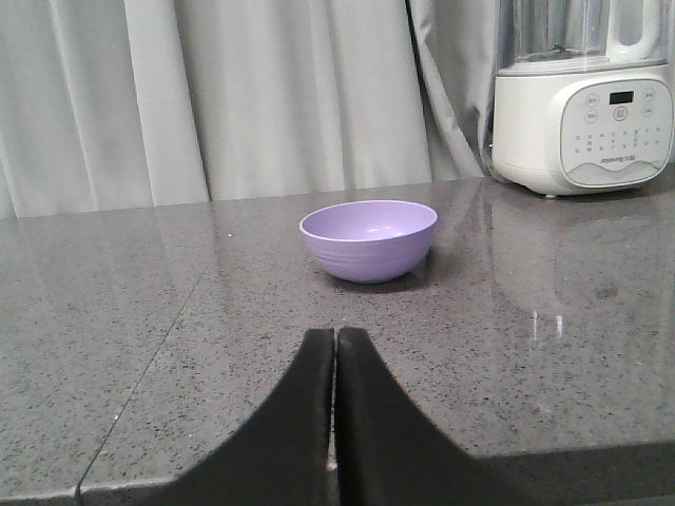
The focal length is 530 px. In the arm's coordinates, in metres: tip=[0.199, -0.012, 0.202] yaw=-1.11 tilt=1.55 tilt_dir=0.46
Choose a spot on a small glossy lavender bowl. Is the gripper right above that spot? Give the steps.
Small glossy lavender bowl: pixel (366, 241)
Going straight down, the gripper lands: below the picture
Offset right in the picture ≈ 0.027 m
Offset up in the picture ≈ 0.319 m
Picture right, in the arm's axes = (cos(yaw), sin(yaw)) = (cos(-1.11), sin(-1.11)) = (0.445, -0.896)
Picture up, in the arm's axes = (-sin(yaw), cos(yaw)) = (0.896, 0.445)
Move = offset right × picture right + offset up × picture up = 0.027 × (0.445, -0.896) + 0.319 × (0.896, 0.445) = (0.298, 0.118) m
Target = tip + move = (0.199, -0.012) + (0.298, 0.118) = (0.497, 0.106) m
Length of the move = √(0.298² + 0.118²) = 0.321 m
Lined up (within 0.02 m)? 0.321 ≥ 0.02, so no
